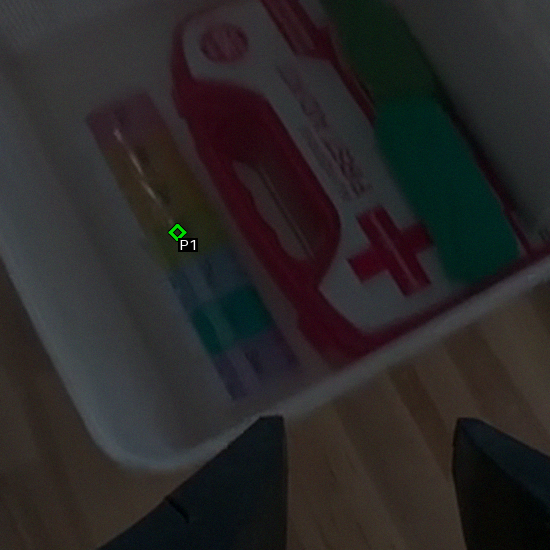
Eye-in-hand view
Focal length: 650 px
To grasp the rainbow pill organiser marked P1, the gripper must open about 4.6 cm.
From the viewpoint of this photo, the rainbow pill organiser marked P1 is 42.9 cm away.
